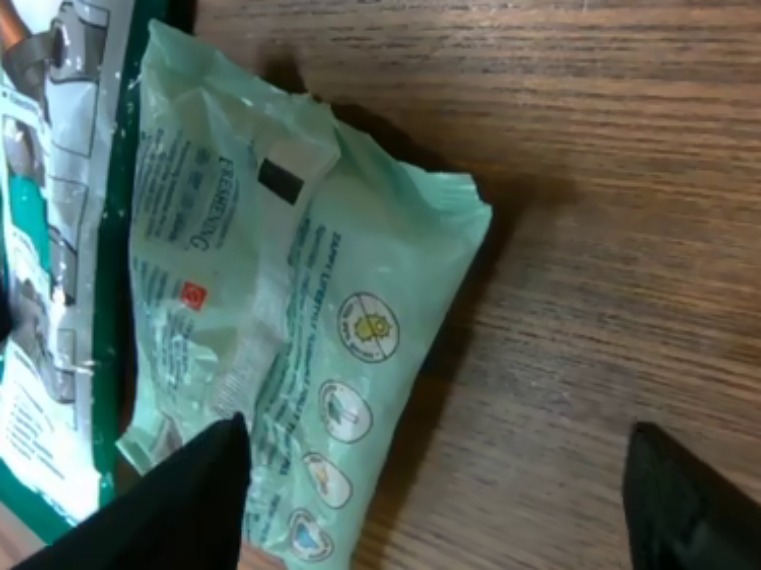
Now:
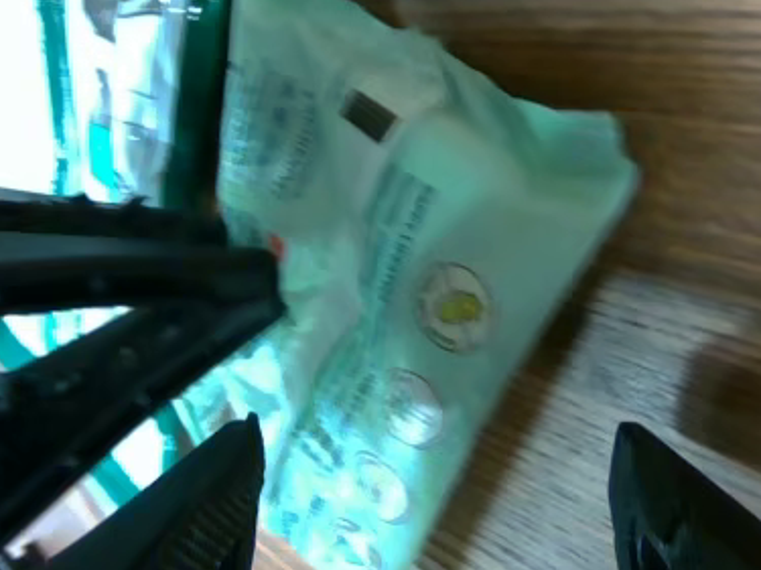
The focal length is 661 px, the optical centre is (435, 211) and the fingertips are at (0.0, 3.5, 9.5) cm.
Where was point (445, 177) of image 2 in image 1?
[349, 225]
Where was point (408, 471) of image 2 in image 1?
[347, 464]
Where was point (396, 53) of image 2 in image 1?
[295, 123]
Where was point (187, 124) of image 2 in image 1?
[117, 183]
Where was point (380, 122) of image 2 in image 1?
[291, 186]
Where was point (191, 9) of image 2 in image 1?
[126, 76]
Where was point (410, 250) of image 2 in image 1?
[330, 285]
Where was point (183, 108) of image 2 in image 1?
[115, 167]
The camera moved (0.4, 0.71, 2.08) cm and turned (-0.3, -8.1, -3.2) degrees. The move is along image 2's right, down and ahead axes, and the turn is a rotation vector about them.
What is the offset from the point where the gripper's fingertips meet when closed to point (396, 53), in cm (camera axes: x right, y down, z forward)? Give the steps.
In image 1: (295, 123)
Lens distortion: small
Corrected for the turn = (295, 123) rotated by (0.3, 8.1, 3.2) degrees = (395, 116)
Disparity in y = 116 - 53 = 63 px
Pixels from centre = 116 - 211 = -95 px
Depth = (focal length · move down - pixels from centre · move ahead) / disparity = (661 · 0.71 - (-95) · 2.08) / 63 = (469.31 - (-197.6)) / 63 = 666.91 / 63 = 10.6 cm
Right of the camera = (x - centre x) · depth / focal length = (396 - 435) · 10.6 / 661 = -0.6 cm
Down from the camera = (y - centre y) · depth / focal length = (53 - 211) · 10.6 / 661 = -2.5 cm
From the fingertips = (right, down, depth) - fingertips = (-0.6, -2.5, 10.6) - (0.0, 3.5, 9.5) = (-0.6, -6.0, 1.1) cm
Would the fingertips close on that exact spot? no
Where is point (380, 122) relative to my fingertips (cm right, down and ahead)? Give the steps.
In image 1: (291, 186)
Lens distortion: small
Corrected for the turn = (291, 186) rotated by (0.3, 8.1, 3.2) degrees = (388, 178)
Disparity in y = 178 - 122 = 56 px
Pixels from centre = 178 - 211 = -33 px
Depth = (focal length · move down - pixels from centre · move ahead) / disparity = (661 · 0.71 - (-33) · 2.08) / 56 = (469.31 - (-68.64)) / 56 = 537.95 / 56 = 9.6 cm
Right of the camera = (x - centre x) · depth / focal length = (380 - 435) · 9.6 / 661 = -0.8 cm
Down from the camera = (y - centre y) · depth / focal length = (122 - 211) · 9.6 / 661 = -1.3 cm
From the fingertips = (right, down, depth) - fingertips = (-0.8, -1.3, 9.6) - (0.0, 3.5, 9.5) = (-0.8, -4.8, 0.1) cm
Would the fingertips close on that exact spot? no
